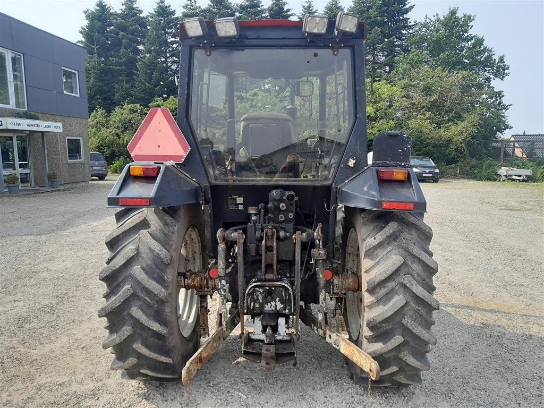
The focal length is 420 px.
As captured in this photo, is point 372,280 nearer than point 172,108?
Yes

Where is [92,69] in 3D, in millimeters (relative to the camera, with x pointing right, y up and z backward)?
(-18938, 14127, -44188)

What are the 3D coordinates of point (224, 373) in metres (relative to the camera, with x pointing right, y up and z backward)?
(-0.38, -1.36, -3.38)

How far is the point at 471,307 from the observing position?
504 cm

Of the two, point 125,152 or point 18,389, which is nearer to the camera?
point 18,389

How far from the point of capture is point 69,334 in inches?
165

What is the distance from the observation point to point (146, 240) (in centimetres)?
288

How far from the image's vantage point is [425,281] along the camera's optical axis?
283cm

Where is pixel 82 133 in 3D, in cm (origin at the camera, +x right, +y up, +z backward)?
(-1011, 379, -2241)

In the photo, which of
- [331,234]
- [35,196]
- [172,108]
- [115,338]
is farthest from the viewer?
[172,108]

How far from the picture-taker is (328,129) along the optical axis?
3553 millimetres

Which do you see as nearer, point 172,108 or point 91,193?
point 91,193

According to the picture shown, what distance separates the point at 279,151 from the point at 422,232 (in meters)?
1.30

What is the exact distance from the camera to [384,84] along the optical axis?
101 ft

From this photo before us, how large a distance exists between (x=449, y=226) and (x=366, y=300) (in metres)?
8.47

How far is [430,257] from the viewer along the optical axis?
2.86 m

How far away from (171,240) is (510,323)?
150 inches

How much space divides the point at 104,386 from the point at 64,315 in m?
1.79

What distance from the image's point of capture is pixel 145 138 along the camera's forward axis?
332cm

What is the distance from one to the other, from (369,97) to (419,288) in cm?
241

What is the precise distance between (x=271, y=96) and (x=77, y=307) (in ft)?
11.2

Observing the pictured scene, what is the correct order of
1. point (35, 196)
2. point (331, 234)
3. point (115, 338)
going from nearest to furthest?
point (115, 338) < point (331, 234) < point (35, 196)

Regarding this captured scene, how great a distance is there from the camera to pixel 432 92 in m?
31.1
